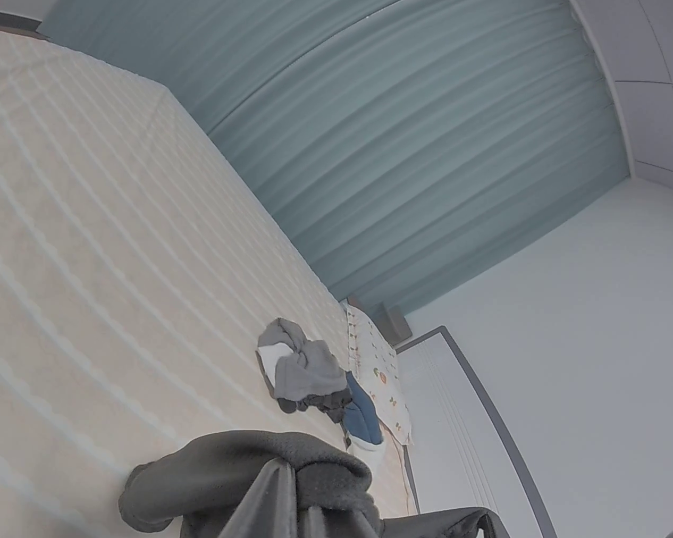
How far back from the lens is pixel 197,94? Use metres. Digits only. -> 1.31
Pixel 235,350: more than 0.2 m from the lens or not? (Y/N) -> Y
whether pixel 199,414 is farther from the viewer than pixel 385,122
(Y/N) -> N
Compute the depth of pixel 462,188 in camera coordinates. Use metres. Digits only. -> 1.65
